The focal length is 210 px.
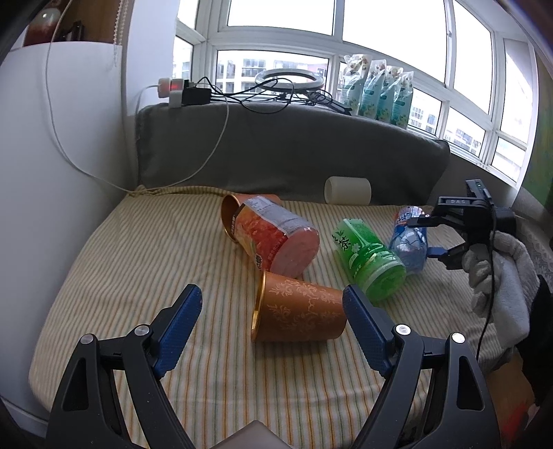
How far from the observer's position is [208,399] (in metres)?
0.143

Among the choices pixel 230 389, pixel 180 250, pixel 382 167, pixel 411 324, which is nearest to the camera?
pixel 230 389

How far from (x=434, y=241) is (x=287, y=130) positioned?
1.332 feet

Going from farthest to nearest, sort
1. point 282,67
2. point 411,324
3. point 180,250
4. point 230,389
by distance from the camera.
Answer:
1. point 282,67
2. point 180,250
3. point 411,324
4. point 230,389

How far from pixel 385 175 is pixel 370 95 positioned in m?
0.291

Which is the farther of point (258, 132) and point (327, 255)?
point (258, 132)

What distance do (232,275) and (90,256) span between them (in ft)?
0.830

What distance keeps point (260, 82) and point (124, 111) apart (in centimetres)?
45.6

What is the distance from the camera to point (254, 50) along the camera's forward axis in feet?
2.864

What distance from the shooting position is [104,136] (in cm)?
33.2

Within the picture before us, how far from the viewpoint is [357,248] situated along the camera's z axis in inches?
10.37

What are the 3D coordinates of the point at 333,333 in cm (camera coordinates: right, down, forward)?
(5.7, 9.8, 18.0)

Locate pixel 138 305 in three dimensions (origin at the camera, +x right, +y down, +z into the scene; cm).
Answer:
(-16.5, 9.2, 21.2)

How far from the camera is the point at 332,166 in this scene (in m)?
0.470

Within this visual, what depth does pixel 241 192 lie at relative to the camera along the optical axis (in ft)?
1.583

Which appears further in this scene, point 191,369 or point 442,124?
point 442,124

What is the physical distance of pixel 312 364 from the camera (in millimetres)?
182

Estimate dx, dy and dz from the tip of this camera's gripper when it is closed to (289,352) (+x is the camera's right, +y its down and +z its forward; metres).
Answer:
(0.017, 0.090, 0.062)

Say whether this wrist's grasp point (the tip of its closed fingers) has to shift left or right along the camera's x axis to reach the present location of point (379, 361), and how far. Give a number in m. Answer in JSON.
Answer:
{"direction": "right", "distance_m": 0.041}

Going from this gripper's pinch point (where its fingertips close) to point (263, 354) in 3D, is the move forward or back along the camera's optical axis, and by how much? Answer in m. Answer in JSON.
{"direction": "forward", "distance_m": 0.059}

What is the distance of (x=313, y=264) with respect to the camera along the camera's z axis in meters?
0.306

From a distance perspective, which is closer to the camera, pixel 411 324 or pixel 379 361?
pixel 379 361

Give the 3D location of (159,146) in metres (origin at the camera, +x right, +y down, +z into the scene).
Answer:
(-0.267, -0.199, 0.423)

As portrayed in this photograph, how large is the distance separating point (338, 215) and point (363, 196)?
0.295ft

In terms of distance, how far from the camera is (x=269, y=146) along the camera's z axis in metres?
0.439

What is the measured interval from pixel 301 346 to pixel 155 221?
12.69 inches

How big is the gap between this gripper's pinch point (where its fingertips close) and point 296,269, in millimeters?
141
